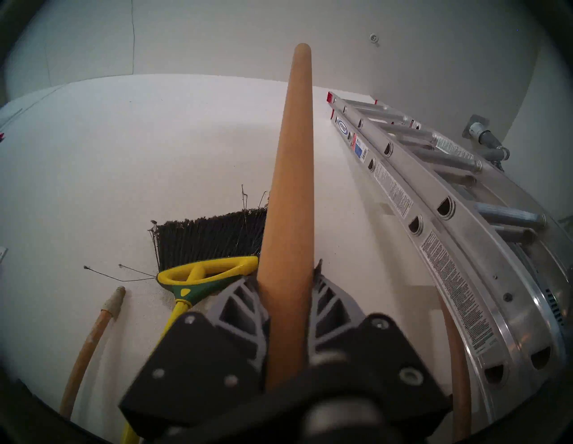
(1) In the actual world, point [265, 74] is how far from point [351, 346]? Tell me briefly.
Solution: Just about 2117 mm.
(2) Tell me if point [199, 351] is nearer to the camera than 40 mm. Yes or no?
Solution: no
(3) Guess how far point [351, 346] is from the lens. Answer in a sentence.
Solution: The depth is 63 mm.
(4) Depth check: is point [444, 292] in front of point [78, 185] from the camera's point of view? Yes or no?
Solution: yes
